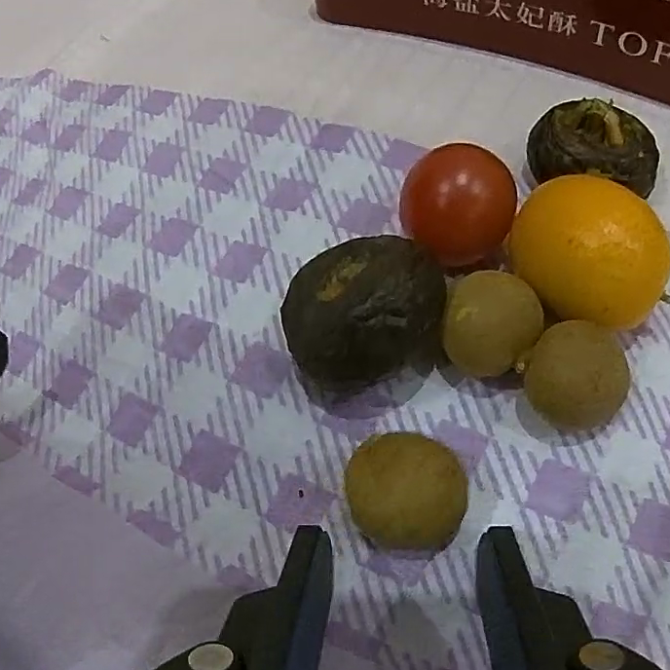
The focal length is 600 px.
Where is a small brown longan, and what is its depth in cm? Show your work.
Location: (406, 488)
Endpoints: (344, 492), (468, 492)
Apparent size = 468 - 344 = 124 px
True size ≈ 2.5 cm
Depth = focal length * true size / apparent size = 600 * 2.5 / 124 = 12.1 cm
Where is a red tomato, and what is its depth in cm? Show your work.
Location: (456, 202)
Endpoints: (403, 183), (509, 229)
Apparent size = sqrt((509 - 403)^2 + (229 - 183)^2) = 116 px
True size ≈ 2.8 cm
Depth = focal length * true size / apparent size = 600 * 2.8 / 116 = 14.5 cm
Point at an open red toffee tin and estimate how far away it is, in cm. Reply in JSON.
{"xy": [601, 19], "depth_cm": 16.4}
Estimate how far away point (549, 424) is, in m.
0.139
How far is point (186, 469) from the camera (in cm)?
13.9
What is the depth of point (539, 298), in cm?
13.7
